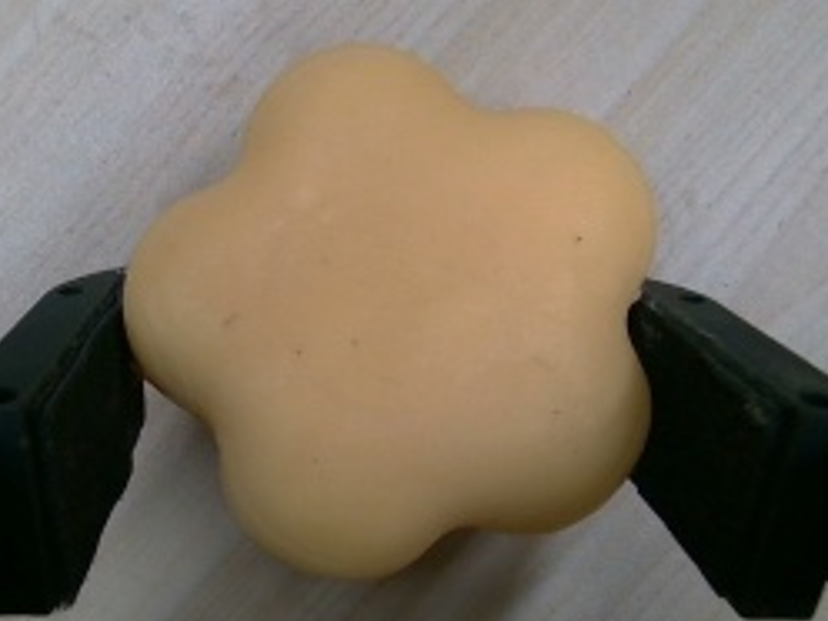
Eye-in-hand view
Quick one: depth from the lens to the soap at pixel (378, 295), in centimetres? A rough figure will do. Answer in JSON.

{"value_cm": 8}

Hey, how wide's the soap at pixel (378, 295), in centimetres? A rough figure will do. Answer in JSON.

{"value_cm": 6}

